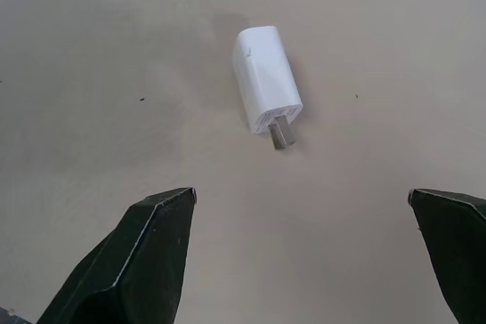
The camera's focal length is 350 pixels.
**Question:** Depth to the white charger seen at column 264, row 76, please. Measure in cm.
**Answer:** 19.2cm

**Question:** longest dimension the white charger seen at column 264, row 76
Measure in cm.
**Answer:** 6.9cm

